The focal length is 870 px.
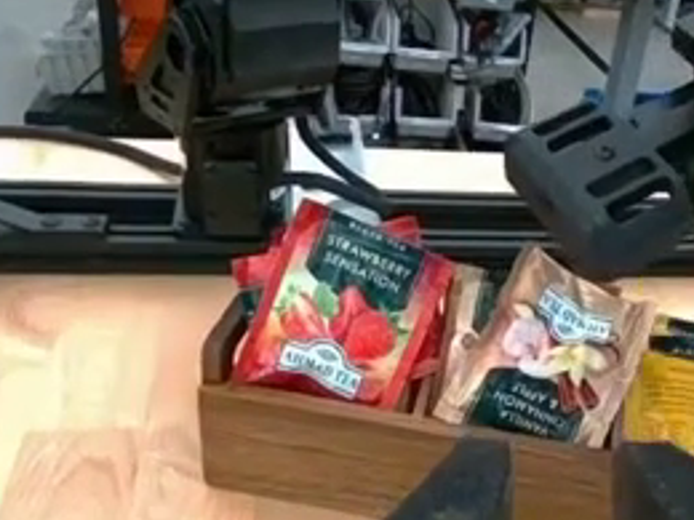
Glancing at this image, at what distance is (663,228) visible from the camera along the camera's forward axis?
0.249 m

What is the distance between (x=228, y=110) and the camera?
0.451 metres

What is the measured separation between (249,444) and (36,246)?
0.204 m

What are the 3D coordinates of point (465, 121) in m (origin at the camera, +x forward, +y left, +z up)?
(2.107, -0.294, 0.336)

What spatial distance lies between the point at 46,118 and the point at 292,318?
95.18 inches

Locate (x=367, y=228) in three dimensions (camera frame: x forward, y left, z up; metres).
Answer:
(0.343, -0.009, 0.012)

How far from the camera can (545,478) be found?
312mm

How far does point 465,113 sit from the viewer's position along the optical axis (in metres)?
2.091

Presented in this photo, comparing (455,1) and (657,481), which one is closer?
(657,481)

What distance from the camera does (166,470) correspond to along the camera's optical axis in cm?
36.3

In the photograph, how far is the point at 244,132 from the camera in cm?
46.7

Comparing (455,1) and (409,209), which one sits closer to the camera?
(409,209)

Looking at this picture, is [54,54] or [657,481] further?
[54,54]

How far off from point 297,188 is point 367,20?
1.606 metres

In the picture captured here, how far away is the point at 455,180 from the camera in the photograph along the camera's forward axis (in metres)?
0.633

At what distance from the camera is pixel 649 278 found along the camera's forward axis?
0.519 meters

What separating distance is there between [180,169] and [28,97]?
2.355 meters

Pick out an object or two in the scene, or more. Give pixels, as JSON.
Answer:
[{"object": "wooden tray", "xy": [521, 446]}]
